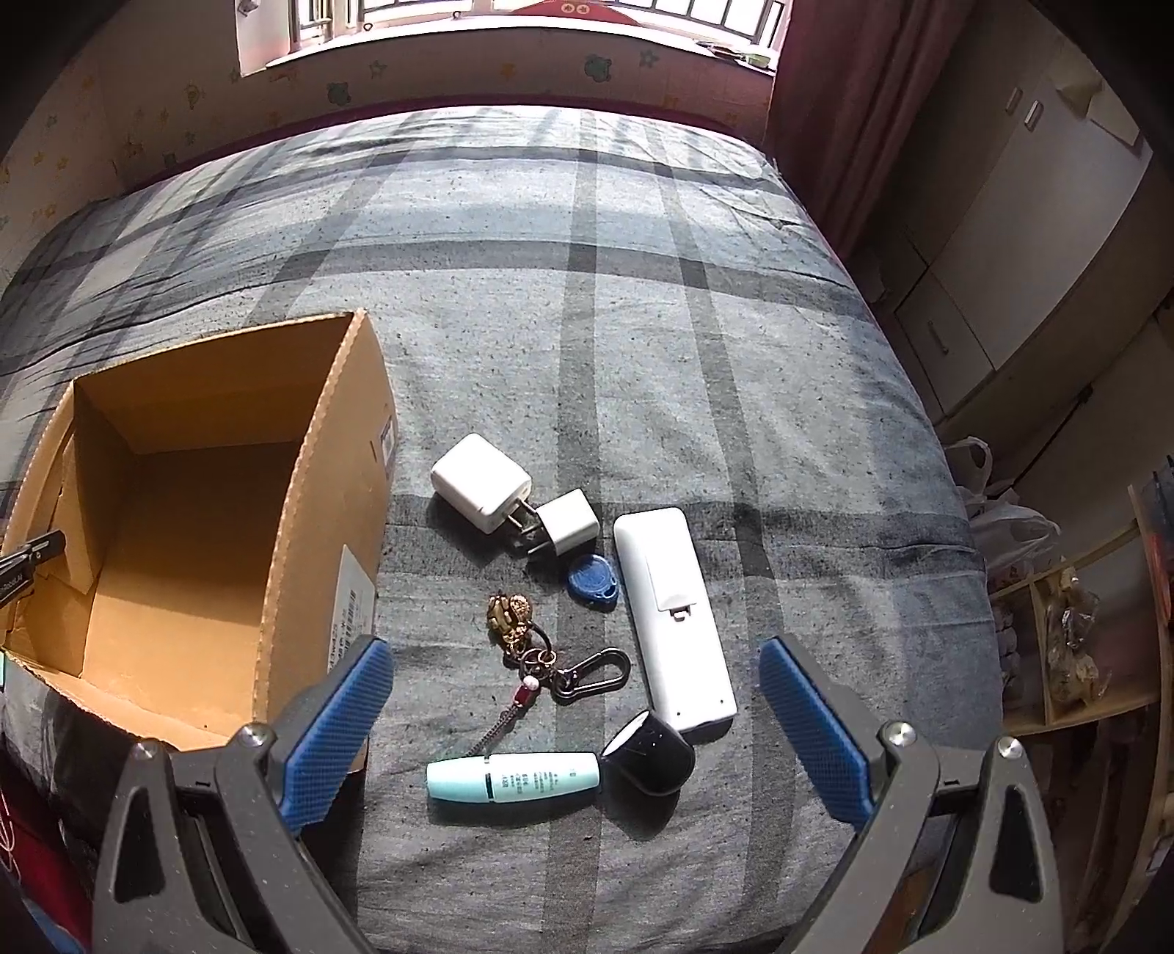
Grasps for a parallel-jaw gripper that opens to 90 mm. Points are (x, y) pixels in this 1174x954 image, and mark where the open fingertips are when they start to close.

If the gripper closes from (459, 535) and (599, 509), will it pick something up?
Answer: Yes

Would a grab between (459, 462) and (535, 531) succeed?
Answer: No

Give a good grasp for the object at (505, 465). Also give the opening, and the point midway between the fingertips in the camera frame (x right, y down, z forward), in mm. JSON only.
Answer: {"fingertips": [[473, 547], [531, 458]], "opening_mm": 71, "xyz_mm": [-48, -5, 279]}

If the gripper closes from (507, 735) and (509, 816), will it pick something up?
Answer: Yes

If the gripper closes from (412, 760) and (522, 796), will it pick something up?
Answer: No

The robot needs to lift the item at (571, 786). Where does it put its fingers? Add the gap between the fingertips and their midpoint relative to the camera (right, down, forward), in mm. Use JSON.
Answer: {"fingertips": [[507, 733], [518, 817]], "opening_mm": 48, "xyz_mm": [-36, 141, 206]}

